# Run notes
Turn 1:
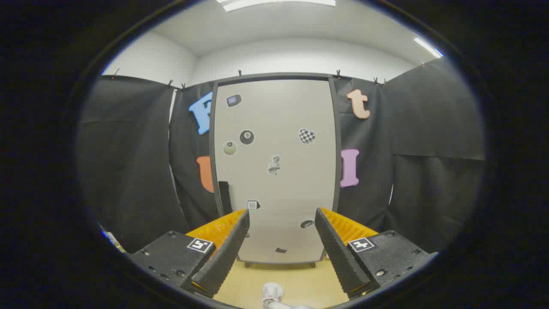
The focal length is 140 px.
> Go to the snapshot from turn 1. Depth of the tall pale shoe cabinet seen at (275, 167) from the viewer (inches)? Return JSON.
{"value_in": 16.3}
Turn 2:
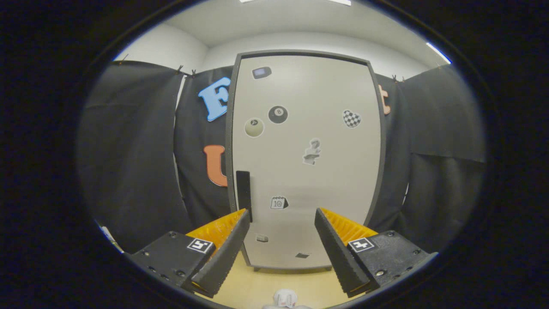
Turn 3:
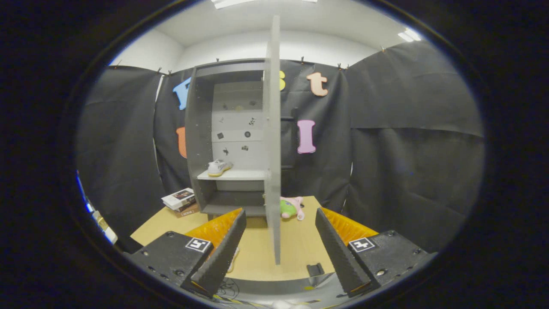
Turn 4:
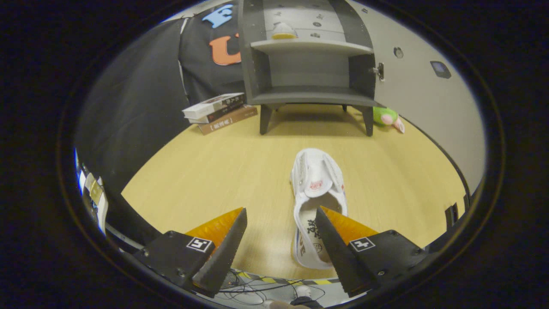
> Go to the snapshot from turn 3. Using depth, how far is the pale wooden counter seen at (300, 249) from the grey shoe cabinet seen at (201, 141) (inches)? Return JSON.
{"value_in": 30.8}
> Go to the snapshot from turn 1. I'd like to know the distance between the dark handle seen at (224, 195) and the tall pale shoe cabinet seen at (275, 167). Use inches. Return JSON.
{"value_in": 7.6}
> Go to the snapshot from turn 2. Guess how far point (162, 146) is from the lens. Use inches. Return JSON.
{"value_in": 31.3}
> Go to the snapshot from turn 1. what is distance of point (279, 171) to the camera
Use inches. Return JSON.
{"value_in": 16.3}
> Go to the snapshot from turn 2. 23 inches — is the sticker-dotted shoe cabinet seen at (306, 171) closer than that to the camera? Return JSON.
{"value": true}
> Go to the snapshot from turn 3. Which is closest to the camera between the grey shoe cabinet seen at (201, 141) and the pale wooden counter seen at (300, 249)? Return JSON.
{"value": "pale wooden counter"}
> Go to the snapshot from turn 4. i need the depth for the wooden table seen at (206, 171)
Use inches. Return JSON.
{"value_in": 12.2}
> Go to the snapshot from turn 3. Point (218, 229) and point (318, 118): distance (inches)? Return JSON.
{"value_in": 46.4}
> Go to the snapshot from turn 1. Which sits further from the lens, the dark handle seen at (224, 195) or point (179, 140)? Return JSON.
{"value": "point (179, 140)"}
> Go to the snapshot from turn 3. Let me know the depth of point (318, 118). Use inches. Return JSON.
{"value_in": 43.6}
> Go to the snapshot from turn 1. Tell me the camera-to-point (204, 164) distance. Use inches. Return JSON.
{"value_in": 40.2}
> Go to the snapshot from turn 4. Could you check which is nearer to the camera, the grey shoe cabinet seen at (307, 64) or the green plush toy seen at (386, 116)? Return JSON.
{"value": "green plush toy"}
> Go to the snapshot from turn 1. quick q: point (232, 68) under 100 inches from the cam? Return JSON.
{"value": true}
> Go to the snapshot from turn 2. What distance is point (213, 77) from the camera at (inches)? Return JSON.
{"value_in": 35.9}
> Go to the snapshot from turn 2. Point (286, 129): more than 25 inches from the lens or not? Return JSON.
{"value": false}
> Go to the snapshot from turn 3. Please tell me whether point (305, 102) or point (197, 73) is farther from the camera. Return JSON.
{"value": "point (305, 102)"}
